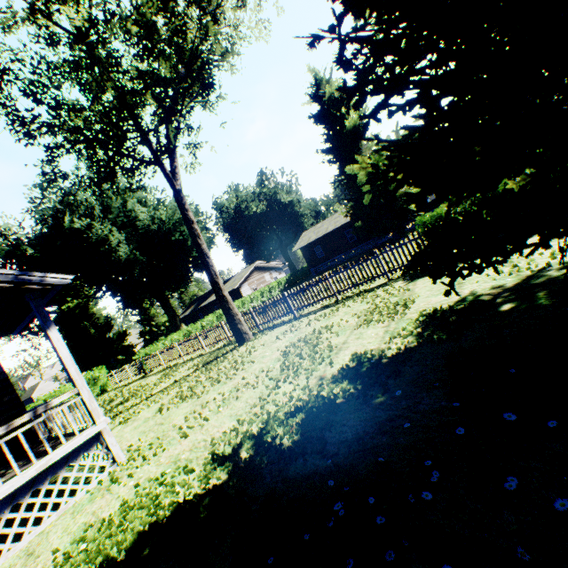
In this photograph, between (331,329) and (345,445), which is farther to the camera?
(331,329)

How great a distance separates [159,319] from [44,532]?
56640mm

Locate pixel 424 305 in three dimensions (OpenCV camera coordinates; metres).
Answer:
(3.43, 0.53, 6.92)

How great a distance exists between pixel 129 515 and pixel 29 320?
22.2 ft

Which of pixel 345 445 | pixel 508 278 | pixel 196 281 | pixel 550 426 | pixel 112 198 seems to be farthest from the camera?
pixel 196 281

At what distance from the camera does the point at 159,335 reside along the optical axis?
56.7 metres

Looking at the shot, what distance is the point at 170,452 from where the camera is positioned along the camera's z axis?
592 centimetres

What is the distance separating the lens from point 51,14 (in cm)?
976

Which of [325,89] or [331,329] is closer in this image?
[331,329]

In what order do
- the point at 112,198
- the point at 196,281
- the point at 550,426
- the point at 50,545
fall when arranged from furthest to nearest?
the point at 196,281
the point at 112,198
the point at 50,545
the point at 550,426

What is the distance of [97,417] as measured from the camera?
21.7 feet

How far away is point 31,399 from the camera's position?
219ft

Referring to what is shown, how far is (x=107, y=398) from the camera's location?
804 inches

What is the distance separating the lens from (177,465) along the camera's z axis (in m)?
5.05

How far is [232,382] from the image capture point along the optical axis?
8602 millimetres

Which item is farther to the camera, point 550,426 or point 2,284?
point 2,284

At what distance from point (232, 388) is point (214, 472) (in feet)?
12.5

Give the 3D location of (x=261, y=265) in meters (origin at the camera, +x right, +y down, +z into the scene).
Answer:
(-3.58, -2.87, 44.88)

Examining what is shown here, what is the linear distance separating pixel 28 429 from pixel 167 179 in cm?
1123

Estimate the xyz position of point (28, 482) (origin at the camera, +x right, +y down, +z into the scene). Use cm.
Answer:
(-490, 381, 546)

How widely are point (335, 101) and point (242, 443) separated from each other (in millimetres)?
5175

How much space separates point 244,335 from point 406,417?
11.3 meters

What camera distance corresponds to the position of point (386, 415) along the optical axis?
3.69 m
